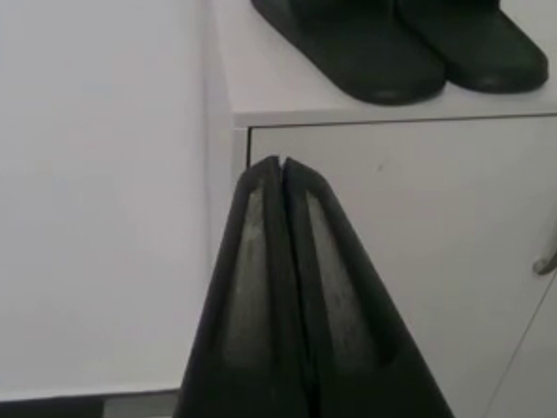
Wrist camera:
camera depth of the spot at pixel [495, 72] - 33.8 centimeters
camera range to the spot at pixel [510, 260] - 42.6 centimeters
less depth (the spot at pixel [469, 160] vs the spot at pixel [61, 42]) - the spot at pixel [469, 160]
